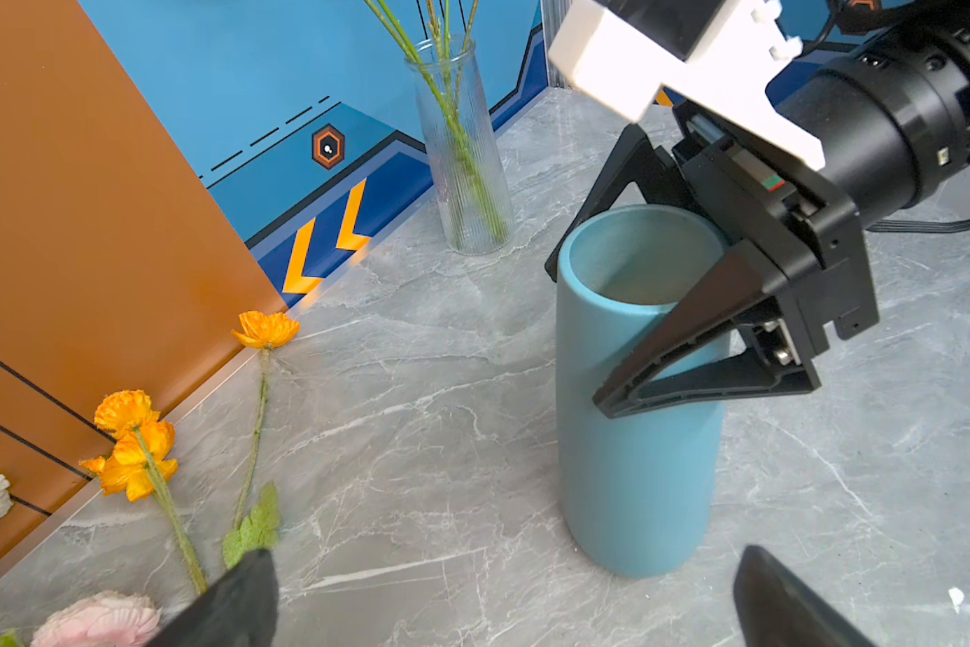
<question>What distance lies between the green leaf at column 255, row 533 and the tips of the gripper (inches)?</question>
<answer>13.9 inches, roughly.</answer>
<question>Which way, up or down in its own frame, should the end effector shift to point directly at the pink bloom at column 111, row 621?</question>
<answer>In the gripper's frame, the vertical direction toward the pink bloom at column 111, row 621 is down.</answer>
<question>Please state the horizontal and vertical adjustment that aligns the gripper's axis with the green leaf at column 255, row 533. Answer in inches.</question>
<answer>Shift 7.6 inches to the left and 8.9 inches down.</answer>
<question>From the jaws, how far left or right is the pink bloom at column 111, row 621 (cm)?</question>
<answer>Around 25.4 centimetres to the left.</answer>
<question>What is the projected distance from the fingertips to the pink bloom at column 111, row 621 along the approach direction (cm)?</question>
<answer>12.8 centimetres from the fingertips.</answer>
